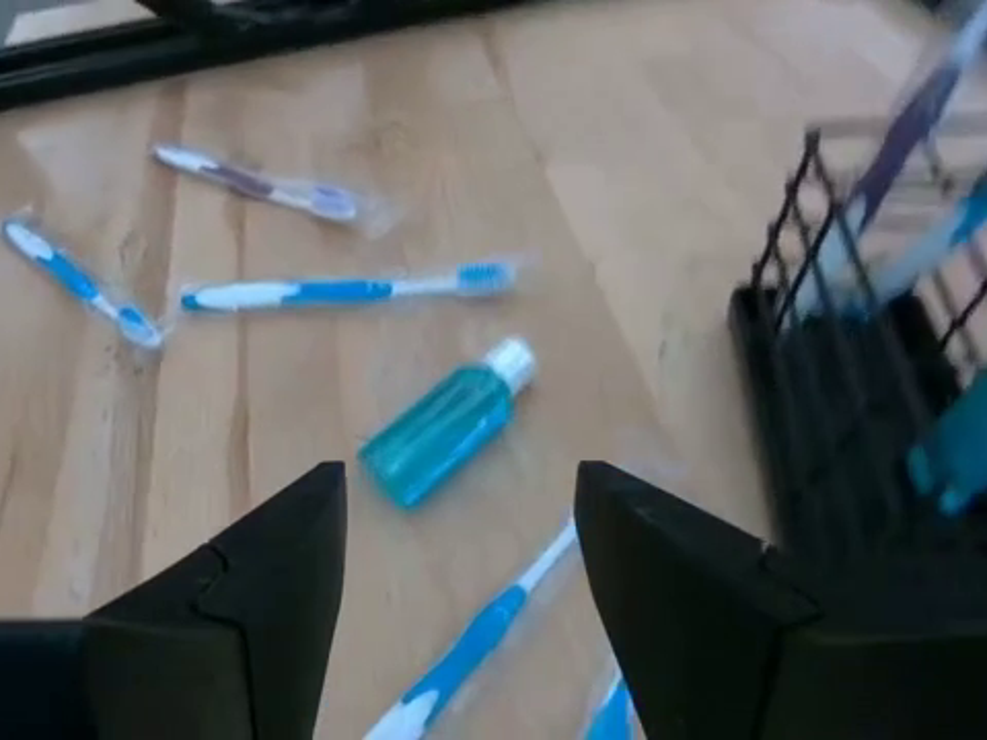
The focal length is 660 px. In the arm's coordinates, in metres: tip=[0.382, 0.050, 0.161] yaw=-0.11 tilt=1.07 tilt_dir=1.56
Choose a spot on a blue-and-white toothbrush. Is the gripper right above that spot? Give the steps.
Blue-and-white toothbrush: at (480, 278)
Spot straight below the gripper: (506, 720)
Gap right in the image ≈ 0.008 m, after correcting for the viewing angle (in raw pixels, the point is left of the landing spot)
Gap up in the image ≈ 0.200 m
Image right, in the arm's axes = (cos(yaw), sin(yaw)) = (cos(-0.11), sin(-0.11)) = (0.994, -0.110)
Image up, in the arm's axes = (-sin(yaw), cos(yaw)) = (0.110, 0.994)
Move = gap right · image right + gap up · image up = 0.008 · (0.994, -0.110) + 0.200 · (0.110, 0.994) = (0.030, 0.198) m
New position = tip + move = (0.382, 0.050) + (0.030, 0.198) = (0.412, 0.248) m
Distance to move = √(0.030² + 0.198²) = 0.200 m
Lined up (within 0.02 m)? 0.200 ≥ 0.02, so no
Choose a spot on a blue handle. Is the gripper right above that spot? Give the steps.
Blue handle: at (492, 619)
Spot straight below the gripper: (506, 720)
Gap right in the image ≈ -0.002 m
Gap up in the image ≈ 0.033 m
Image right, in the arm's axes = (cos(yaw), sin(yaw)) = (cos(-0.11), sin(-0.11)) = (0.994, -0.110)
Image up, in the arm's axes = (-sin(yaw), cos(yaw)) = (0.110, 0.994)
Move = gap right · image right + gap up · image up = -0.002 · (0.994, -0.110) + 0.033 · (0.110, 0.994) = (0.002, 0.033) m
New position = tip + move = (0.382, 0.050) + (0.002, 0.033) = (0.384, 0.083) m
Distance to move = √(0.002² + 0.033²) = 0.033 m
Lined up (within 0.02 m)? 0.033 ≥ 0.02, so no
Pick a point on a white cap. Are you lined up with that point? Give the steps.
White cap: at (510, 360)
Spot straight below the gripper: (506, 720)
Gap right in the image ≈ 0.018 m
Gap up in the image ≈ 0.141 m
Image right, in the arm's axes = (cos(yaw), sin(yaw)) = (cos(-0.11), sin(-0.11)) = (0.994, -0.110)
Image up, in the arm's axes = (-sin(yaw), cos(yaw)) = (0.110, 0.994)
Move = gap right · image right + gap up · image up = 0.018 · (0.994, -0.110) + 0.141 · (0.110, 0.994) = (0.033, 0.138) m
New position = tip + move = (0.382, 0.050) + (0.033, 0.138) = (0.415, 0.188) m
Distance to move = √(0.033² + 0.138²) = 0.142 m
Lined up (within 0.02 m)? 0.142 ≥ 0.02, so no
